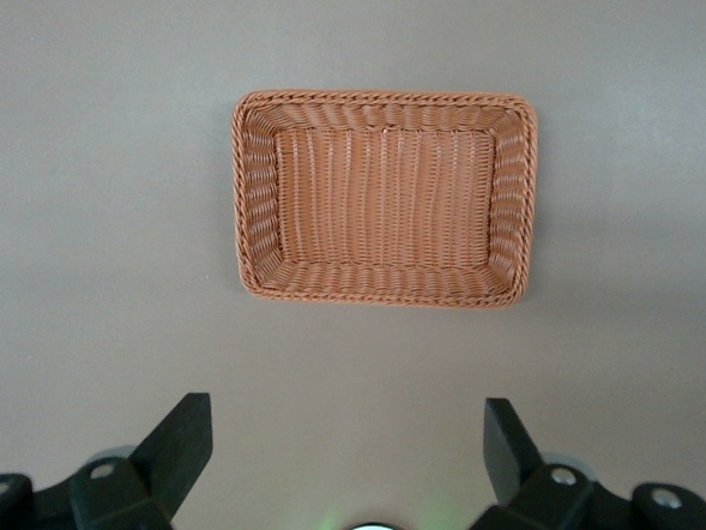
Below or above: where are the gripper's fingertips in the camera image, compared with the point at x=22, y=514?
above

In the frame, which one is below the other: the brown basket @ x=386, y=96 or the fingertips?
the fingertips

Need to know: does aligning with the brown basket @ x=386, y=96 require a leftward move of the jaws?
no

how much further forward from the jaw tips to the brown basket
36.9 cm

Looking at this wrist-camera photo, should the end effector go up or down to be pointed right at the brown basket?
up

